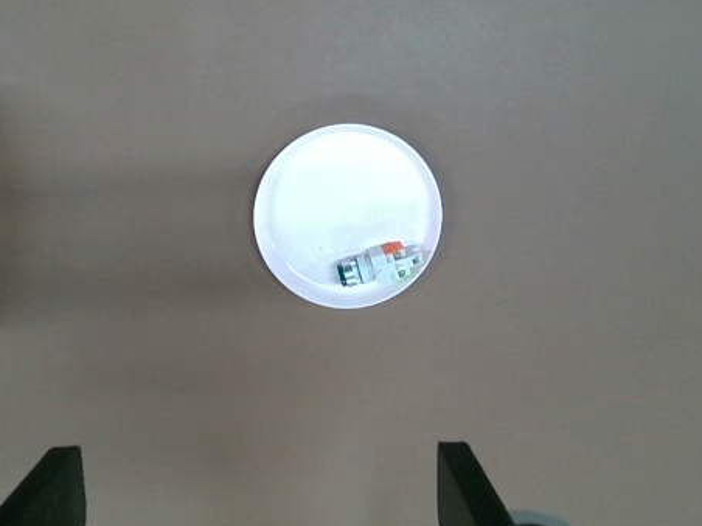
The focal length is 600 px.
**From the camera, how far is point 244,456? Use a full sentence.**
The camera sees point 244,456 at a depth of 26.5 in.

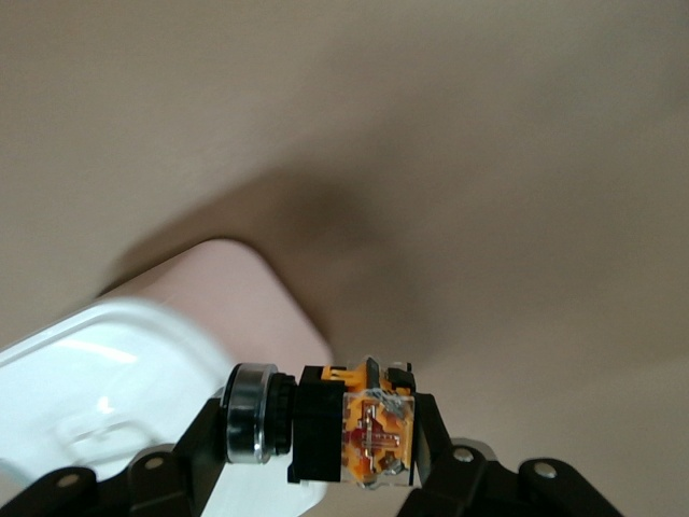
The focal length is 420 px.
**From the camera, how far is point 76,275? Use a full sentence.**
The camera sees point 76,275 at a depth of 18.5 in.

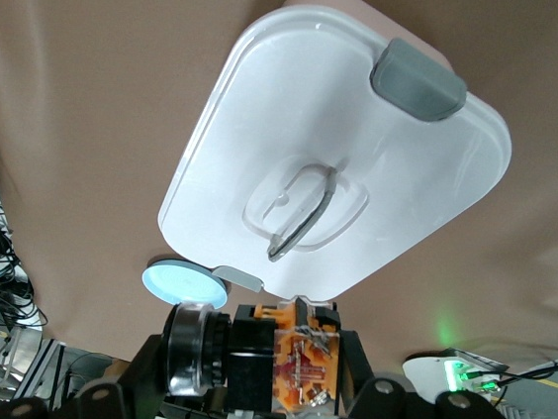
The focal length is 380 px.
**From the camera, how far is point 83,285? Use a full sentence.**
The camera sees point 83,285 at a depth of 36.9 in.

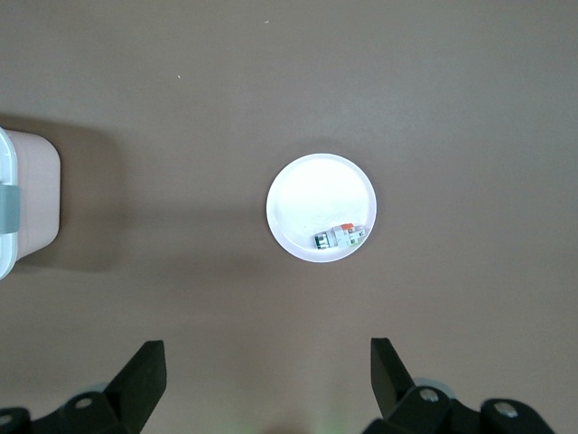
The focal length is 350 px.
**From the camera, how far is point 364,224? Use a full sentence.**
The camera sees point 364,224 at a depth of 23.8 in.

